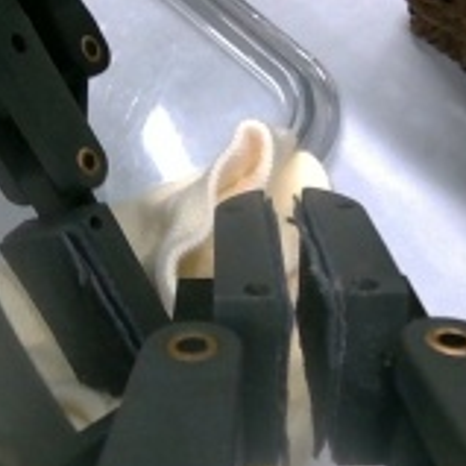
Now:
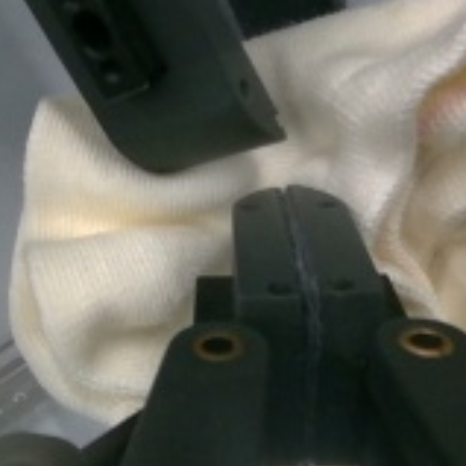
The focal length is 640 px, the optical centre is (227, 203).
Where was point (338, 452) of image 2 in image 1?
on the gripper
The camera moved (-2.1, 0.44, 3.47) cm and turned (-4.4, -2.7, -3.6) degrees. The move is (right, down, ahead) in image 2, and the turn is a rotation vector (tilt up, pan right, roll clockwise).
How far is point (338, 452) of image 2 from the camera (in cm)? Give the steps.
Same point in image 1: it moves with the camera, so can't triangulate
Depth ≈ 6.9 cm
